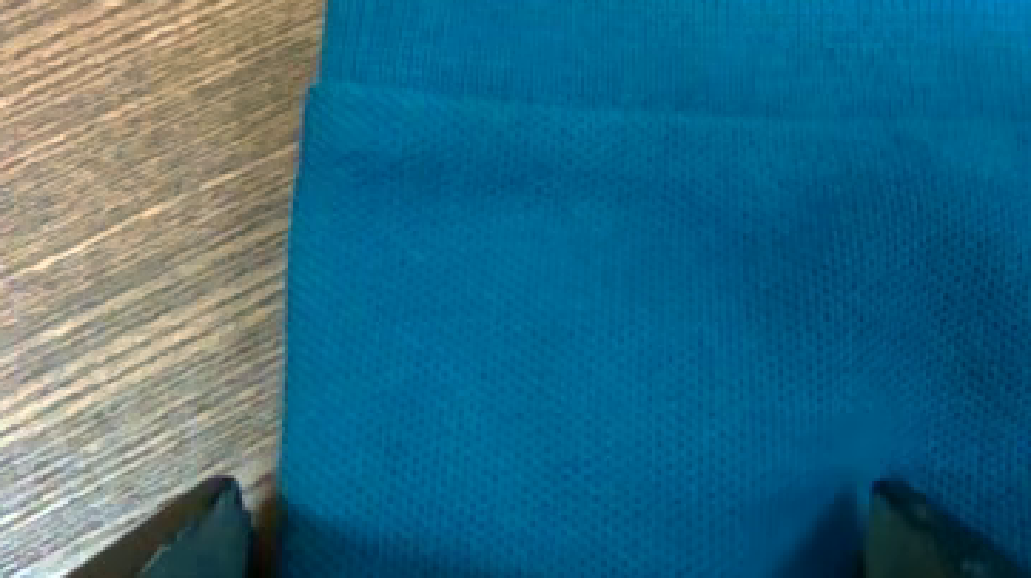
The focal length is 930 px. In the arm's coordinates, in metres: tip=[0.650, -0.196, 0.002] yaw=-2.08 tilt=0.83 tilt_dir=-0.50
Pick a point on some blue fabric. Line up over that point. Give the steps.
Blue fabric: at (784, 223)
Spot straight below the gripper: (554, 525)
Error right in the picture: about 0.028 m
Error up in the picture: about 0.035 m
Picture right, in the arm's axes = (cos(yaw), sin(yaw)) = (cos(-2.08), sin(-2.08)) = (-0.487, -0.873)
Picture up, in the arm's axes = (-sin(yaw), cos(yaw)) = (0.873, -0.487)
Move = error right * picture right + error up * picture up = 0.028 * (-0.487, -0.873) + 0.035 * (0.873, -0.487) = (0.017, -0.041) m
New position = tip + move = (0.650, -0.196) + (0.017, -0.041) = (0.667, -0.237) m
Length of the move = sqrt(0.017^2 + (-0.041)^2) = 0.044 m
Lined up already (within 0.02 m)? 0.044 >= 0.02, so no
